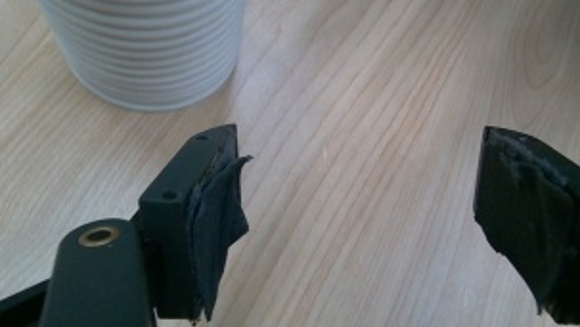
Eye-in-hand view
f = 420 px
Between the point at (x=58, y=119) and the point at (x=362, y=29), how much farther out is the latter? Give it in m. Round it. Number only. 0.04
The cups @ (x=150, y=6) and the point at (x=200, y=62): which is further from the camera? point at (x=200, y=62)
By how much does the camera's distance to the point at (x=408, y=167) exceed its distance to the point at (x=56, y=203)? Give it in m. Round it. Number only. 0.03
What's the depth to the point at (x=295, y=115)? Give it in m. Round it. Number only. 0.18
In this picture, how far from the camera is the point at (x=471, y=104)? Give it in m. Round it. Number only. 0.20
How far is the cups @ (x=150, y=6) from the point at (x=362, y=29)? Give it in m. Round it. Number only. 0.12
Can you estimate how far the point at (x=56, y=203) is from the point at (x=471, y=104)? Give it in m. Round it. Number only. 0.19
